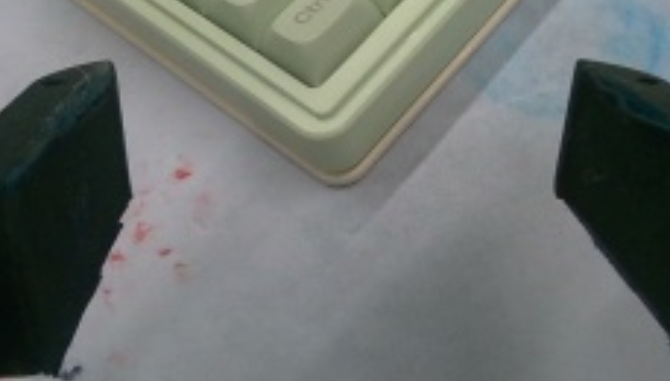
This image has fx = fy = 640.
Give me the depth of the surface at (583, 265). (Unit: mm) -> 126mm.
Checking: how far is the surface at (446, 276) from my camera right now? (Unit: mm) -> 132mm.
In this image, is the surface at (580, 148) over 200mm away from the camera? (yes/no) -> No.
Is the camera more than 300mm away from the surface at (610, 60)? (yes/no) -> No.
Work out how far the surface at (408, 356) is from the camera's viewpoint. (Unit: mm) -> 127mm.
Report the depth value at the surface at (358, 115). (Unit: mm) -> 132mm.
